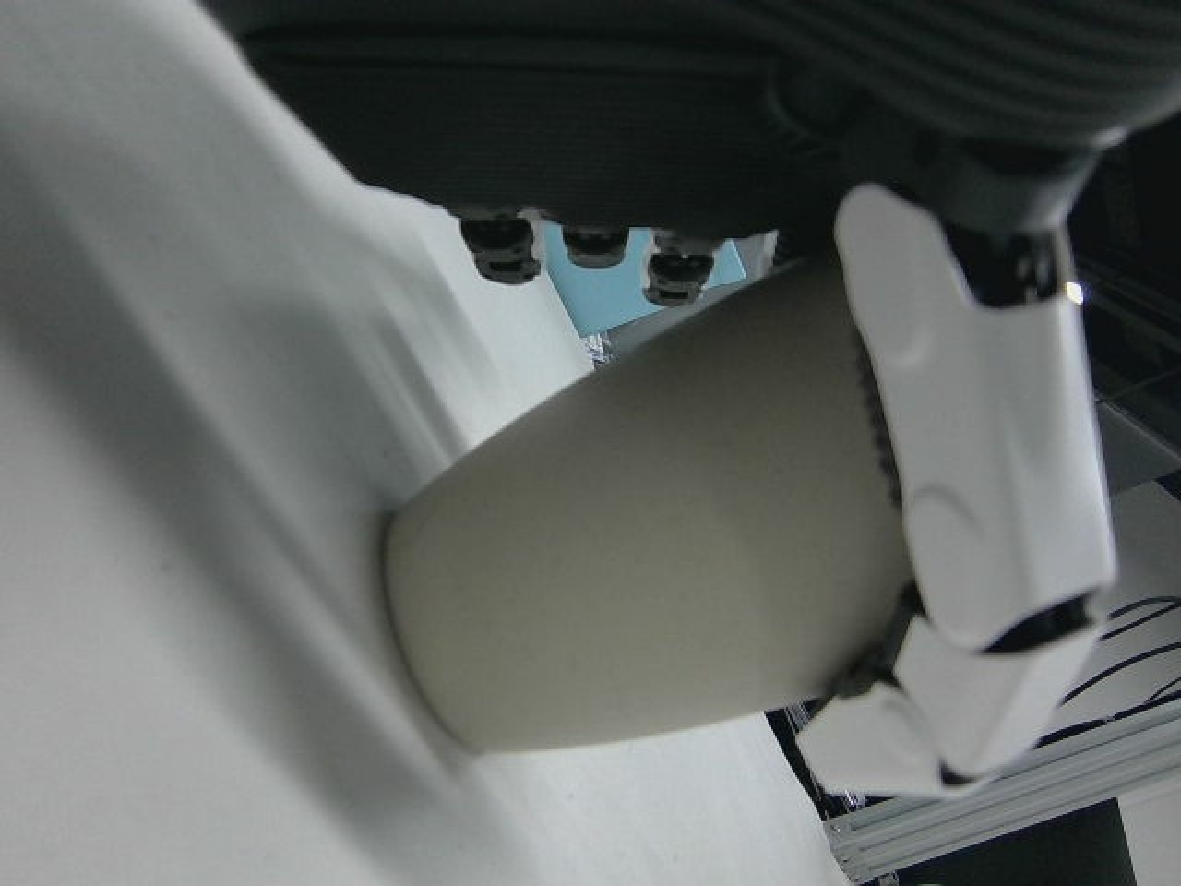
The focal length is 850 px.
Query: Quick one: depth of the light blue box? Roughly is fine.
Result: About 583 mm.
